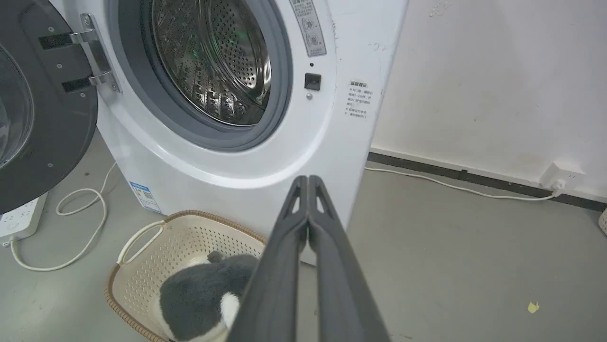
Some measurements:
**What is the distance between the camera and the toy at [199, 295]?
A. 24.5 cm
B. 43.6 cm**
B

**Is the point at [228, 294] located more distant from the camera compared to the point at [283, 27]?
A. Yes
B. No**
A

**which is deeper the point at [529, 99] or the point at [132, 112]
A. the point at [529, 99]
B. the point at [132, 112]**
A

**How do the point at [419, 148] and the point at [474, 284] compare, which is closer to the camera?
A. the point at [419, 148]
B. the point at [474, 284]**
B

